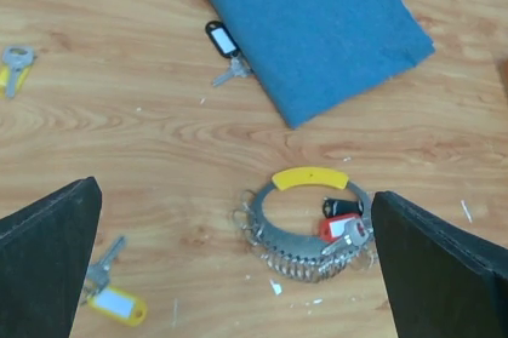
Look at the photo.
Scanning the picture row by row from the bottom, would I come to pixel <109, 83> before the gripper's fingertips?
No.

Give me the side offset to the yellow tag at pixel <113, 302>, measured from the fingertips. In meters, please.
It comes to 0.098 meters left.

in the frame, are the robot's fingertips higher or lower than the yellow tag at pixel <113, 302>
The robot's fingertips are higher in the frame.

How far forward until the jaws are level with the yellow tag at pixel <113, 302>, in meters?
That'd be 0.057 meters.

